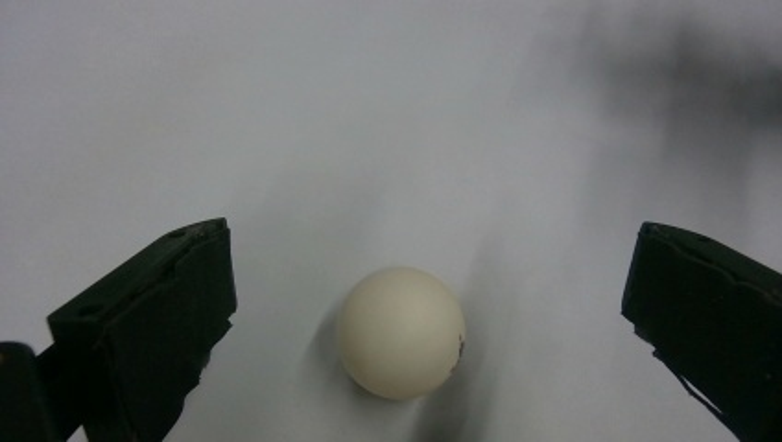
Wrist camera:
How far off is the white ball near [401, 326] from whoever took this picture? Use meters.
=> 0.108 meters from the camera.
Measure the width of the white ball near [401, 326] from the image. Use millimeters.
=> The white ball near [401, 326]: about 36 millimeters.
